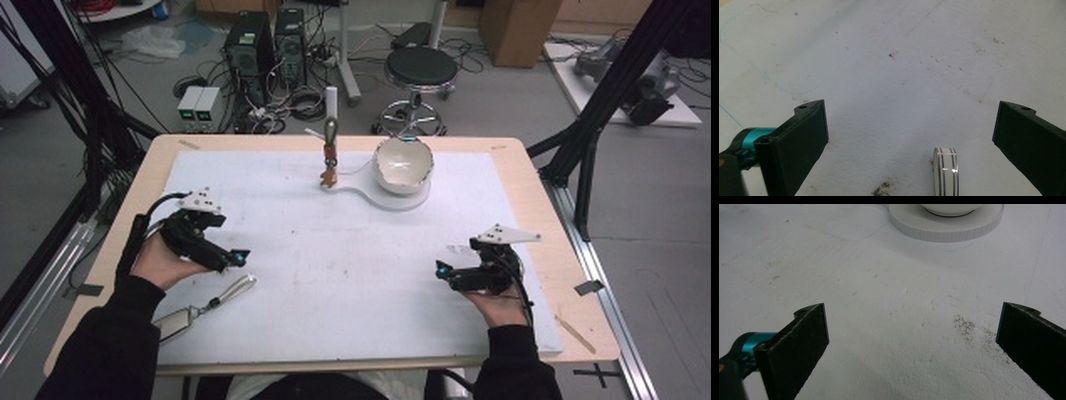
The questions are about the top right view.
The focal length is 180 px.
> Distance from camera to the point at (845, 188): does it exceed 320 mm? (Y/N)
N
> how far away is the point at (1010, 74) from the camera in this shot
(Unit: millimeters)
It's 218 mm away.
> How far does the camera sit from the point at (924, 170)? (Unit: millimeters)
Somewhere near 170 mm.
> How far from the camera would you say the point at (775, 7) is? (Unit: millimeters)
Its depth is about 258 mm.
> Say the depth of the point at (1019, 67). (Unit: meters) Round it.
I'd estimate 0.22 m.
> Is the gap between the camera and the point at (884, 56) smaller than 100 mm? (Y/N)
N
